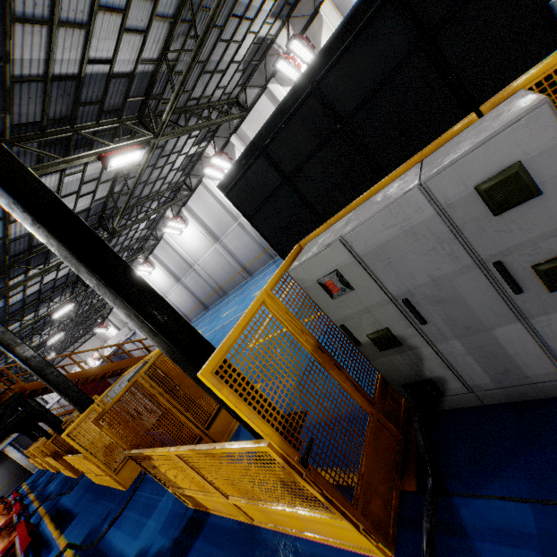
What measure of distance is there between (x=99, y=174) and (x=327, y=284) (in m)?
13.9

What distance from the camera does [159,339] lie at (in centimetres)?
402

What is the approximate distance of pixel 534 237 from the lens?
1839 millimetres

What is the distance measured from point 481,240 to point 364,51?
5.75 meters

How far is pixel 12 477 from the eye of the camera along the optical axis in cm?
2990

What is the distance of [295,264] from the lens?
111 inches

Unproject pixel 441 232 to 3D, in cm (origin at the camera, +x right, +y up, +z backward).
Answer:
(116, 33, -205)

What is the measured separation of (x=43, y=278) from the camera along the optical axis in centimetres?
1701

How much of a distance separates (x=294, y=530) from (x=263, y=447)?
180cm

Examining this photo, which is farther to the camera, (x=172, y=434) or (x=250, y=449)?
(x=172, y=434)

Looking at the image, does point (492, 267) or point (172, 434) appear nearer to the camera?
point (492, 267)

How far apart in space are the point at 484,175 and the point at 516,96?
25.3 inches

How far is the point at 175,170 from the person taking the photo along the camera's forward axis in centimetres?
1898

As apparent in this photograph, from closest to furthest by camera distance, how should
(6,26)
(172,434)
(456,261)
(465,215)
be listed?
(465,215) < (456,261) < (172,434) < (6,26)

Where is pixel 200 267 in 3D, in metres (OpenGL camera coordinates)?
(-7.36, 1.06, -26.74)

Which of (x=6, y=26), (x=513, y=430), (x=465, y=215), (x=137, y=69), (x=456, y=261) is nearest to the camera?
(x=465, y=215)

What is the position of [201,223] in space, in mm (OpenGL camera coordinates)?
(-6338, 4549, -23549)

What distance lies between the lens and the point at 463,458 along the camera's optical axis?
8.45ft

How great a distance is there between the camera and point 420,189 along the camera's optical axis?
77.3 inches

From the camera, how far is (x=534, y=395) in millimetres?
2511

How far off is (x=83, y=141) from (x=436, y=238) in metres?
12.4

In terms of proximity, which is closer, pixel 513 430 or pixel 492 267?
pixel 492 267

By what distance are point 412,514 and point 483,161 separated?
2.88m
